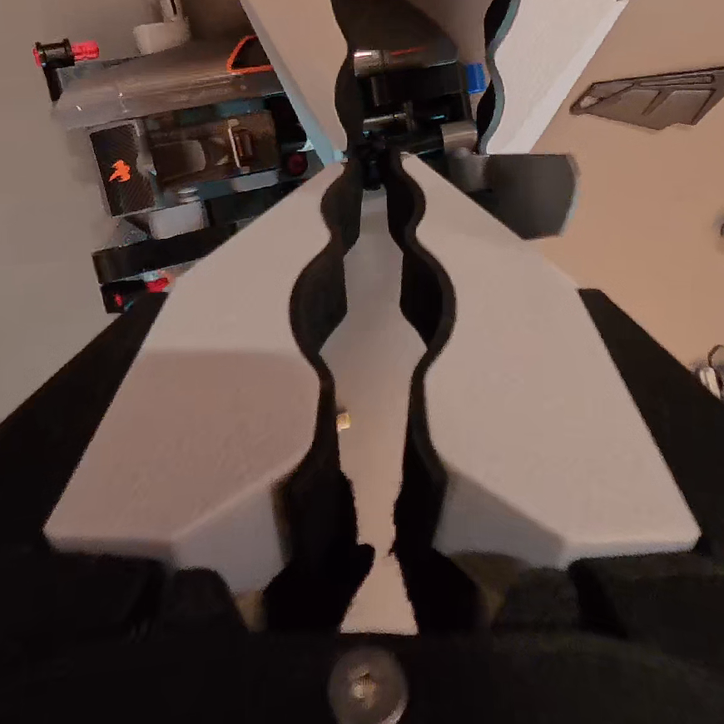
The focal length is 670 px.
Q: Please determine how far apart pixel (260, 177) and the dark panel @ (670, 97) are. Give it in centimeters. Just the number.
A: 12.6
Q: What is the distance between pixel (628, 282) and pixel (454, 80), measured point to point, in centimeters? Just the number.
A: 9.3
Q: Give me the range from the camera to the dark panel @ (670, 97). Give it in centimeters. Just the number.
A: 18.8
